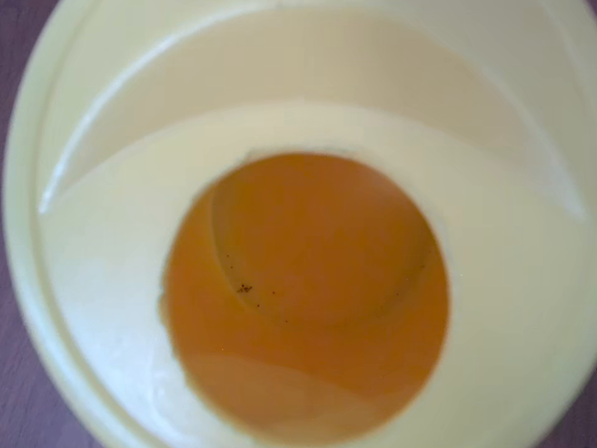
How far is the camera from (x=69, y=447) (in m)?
0.237

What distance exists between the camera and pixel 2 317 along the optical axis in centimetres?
25.8

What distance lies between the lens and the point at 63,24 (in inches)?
2.62

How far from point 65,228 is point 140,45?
1.15 inches

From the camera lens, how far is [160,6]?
6.3cm

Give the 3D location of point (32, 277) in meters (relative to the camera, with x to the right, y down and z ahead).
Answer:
(-0.042, 0.008, 0.067)

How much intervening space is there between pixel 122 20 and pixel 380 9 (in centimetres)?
3.9

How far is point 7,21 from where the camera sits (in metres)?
0.292

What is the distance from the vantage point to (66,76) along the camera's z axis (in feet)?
0.216

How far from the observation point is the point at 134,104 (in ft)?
0.212

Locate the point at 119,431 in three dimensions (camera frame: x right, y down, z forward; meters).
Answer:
(-0.027, 0.029, 0.064)

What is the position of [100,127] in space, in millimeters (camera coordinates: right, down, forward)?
(-31, -14, 65)

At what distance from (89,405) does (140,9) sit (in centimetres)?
5.7

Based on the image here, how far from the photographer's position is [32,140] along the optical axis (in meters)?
0.067

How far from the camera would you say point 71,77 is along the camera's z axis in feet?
0.216
